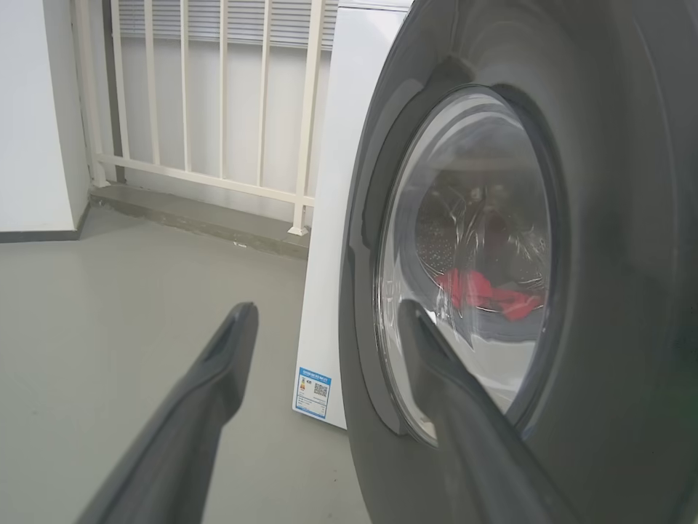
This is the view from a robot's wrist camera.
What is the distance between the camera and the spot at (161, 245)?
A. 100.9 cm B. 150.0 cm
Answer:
B
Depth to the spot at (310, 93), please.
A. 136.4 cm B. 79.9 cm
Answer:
A
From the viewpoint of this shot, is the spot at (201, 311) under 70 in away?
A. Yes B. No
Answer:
A
